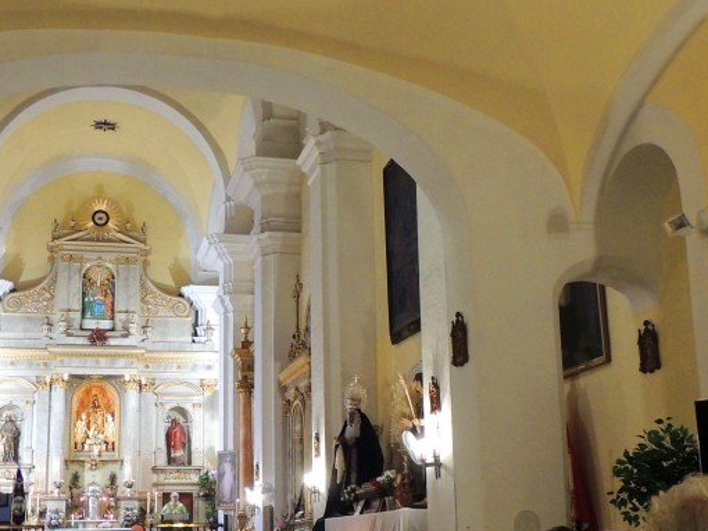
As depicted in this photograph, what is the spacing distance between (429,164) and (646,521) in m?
6.16

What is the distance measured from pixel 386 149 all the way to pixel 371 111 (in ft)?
1.75

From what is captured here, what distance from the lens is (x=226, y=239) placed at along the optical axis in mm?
20218

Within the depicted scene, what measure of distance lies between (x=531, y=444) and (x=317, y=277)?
6.98 m

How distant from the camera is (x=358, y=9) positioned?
774 cm

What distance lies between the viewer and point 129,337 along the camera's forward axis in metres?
27.9

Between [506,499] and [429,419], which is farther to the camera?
[429,419]

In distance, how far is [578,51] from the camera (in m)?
7.69

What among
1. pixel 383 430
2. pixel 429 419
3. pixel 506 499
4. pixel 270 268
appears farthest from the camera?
pixel 270 268

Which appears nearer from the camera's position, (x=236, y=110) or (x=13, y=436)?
(x=236, y=110)

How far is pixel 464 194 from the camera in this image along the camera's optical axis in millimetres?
8144

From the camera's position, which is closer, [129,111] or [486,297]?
[486,297]

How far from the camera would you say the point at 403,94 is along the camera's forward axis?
8267 mm

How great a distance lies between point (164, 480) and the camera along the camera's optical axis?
1056 inches

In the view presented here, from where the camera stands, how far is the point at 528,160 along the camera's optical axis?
831 cm

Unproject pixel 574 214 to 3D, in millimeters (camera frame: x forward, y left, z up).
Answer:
(8238, -1617, 372)

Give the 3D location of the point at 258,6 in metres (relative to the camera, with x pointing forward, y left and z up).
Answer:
(7.70, 0.67, 1.79)

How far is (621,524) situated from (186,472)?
19.0 metres

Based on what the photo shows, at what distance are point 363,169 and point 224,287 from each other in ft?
25.3

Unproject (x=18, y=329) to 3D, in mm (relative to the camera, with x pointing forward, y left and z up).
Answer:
(27275, 8496, -1612)

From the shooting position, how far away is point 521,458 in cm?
779

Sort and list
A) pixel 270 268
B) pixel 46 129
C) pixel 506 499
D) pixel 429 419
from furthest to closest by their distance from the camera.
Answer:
1. pixel 46 129
2. pixel 270 268
3. pixel 429 419
4. pixel 506 499

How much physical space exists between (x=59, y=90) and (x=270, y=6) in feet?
41.0
